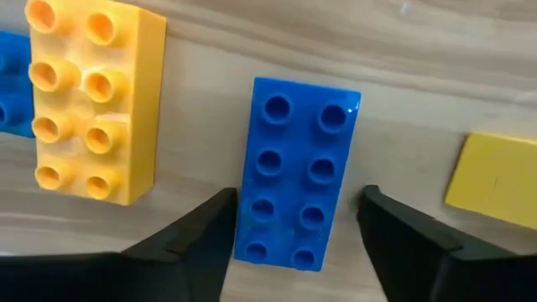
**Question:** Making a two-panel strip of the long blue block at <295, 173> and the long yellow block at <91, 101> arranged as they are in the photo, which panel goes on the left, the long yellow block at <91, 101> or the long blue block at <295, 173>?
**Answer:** the long yellow block

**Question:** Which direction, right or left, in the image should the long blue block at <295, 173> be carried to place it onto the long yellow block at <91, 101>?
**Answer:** left

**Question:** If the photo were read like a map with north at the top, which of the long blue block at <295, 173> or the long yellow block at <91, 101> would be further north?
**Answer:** the long yellow block

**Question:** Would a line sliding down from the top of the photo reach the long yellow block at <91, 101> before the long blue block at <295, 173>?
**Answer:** yes

